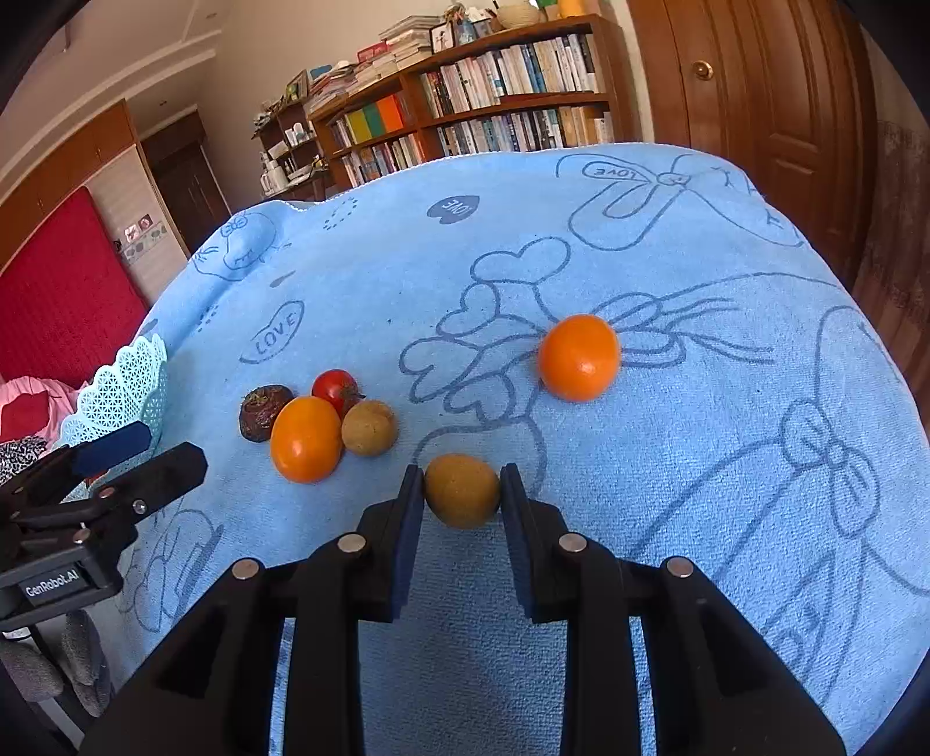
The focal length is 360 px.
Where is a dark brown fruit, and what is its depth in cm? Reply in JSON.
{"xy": [260, 407], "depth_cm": 19.3}
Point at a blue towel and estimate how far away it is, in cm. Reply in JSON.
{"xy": [757, 439], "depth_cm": 11.6}
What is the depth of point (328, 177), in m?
1.756
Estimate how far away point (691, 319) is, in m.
0.173
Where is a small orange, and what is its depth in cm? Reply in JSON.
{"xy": [579, 355], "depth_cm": 14.5}
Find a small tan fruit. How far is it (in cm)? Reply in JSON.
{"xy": [463, 487], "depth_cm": 11.2}
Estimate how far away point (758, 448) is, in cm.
11.3
